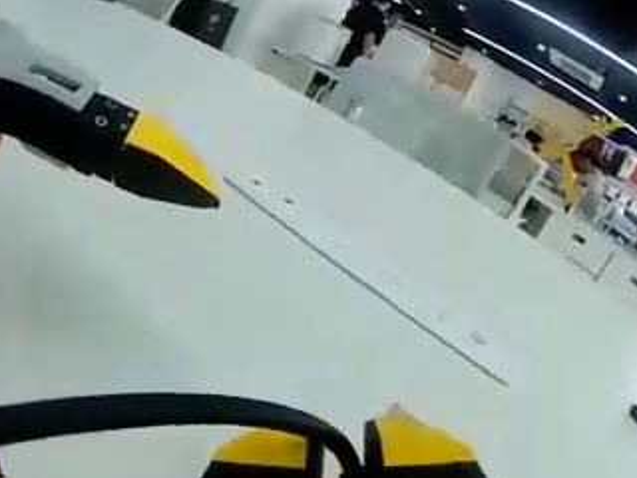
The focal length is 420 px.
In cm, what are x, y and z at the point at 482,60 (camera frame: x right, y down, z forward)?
(209.3, -227.1, 474.9)

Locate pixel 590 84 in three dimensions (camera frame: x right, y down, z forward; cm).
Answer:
(335.8, -188.1, 416.7)

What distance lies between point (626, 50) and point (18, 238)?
548.5 cm

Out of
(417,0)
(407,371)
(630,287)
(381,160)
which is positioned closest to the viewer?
(407,371)

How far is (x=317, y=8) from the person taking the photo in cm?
295.1

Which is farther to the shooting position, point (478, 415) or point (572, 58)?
point (572, 58)

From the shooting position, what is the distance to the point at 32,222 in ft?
0.67

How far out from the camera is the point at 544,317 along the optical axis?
444mm

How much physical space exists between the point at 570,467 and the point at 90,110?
347mm

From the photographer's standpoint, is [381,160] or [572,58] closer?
[381,160]

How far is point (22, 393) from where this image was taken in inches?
4.90

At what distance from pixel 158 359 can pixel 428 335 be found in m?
0.20

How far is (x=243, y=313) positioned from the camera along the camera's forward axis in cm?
23.3

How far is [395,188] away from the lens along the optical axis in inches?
24.45

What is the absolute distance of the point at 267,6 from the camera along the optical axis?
8.387ft

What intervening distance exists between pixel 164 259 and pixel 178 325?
0.05 m

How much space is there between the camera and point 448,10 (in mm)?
4647

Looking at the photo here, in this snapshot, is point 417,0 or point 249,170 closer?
point 249,170

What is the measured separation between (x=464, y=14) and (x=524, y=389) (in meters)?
5.59

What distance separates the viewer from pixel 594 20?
11.449 ft

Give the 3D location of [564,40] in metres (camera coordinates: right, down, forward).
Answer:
(3.031, -2.428, 4.137)

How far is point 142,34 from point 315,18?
186.3 centimetres

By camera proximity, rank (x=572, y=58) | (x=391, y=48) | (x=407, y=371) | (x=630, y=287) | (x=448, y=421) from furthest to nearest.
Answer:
(x=572, y=58) > (x=391, y=48) > (x=630, y=287) > (x=407, y=371) > (x=448, y=421)
